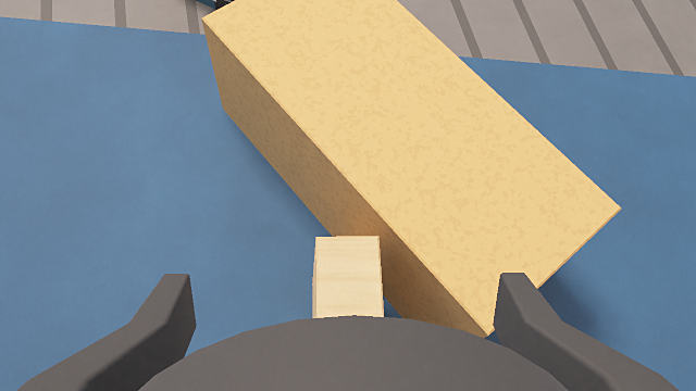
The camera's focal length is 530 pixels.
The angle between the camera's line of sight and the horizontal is 65 degrees.
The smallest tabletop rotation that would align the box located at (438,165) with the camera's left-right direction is 50 degrees.
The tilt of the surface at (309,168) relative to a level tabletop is 90 degrees.
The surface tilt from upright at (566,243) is 90 degrees.
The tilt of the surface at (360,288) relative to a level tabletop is 0 degrees.
